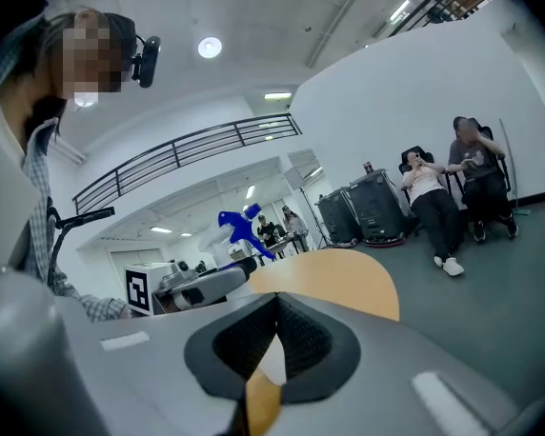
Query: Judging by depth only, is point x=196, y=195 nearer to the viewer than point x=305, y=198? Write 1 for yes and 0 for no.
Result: 0
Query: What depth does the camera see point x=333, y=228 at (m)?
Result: 2.29
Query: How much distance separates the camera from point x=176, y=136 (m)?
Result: 2.54
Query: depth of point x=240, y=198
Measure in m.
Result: 4.62
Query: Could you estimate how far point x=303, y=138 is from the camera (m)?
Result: 2.93
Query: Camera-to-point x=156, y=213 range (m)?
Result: 2.78
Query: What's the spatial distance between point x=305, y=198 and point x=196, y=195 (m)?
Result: 2.40
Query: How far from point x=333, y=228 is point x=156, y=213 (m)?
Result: 3.65
